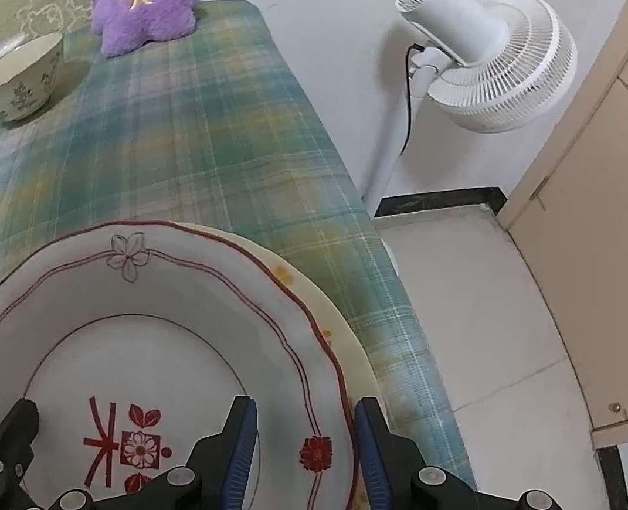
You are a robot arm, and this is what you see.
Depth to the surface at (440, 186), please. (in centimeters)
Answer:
It's roughly 111.5 centimeters from the lens.
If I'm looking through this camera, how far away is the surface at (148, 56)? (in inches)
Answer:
The camera is 13.4 inches from the surface at (148, 56).
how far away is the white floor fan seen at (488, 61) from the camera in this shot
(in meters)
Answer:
Around 0.442 meters.
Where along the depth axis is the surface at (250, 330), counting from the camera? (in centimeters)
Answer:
Around 13.1 centimeters.
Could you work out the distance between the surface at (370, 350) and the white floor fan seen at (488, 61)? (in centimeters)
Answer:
About 49.4 centimeters apart.
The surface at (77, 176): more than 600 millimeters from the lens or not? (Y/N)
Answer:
N
